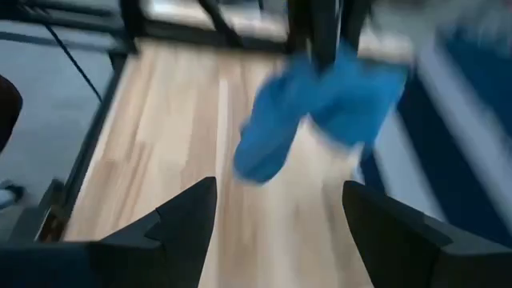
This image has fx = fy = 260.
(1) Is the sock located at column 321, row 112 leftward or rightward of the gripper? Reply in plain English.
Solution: In the photo, the sock located at column 321, row 112 is found to the right of the gripper.
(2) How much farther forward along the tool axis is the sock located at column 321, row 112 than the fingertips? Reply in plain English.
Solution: Along the tool axis, the sock located at column 321, row 112 sits beyond the tool tip by 0.094 m.
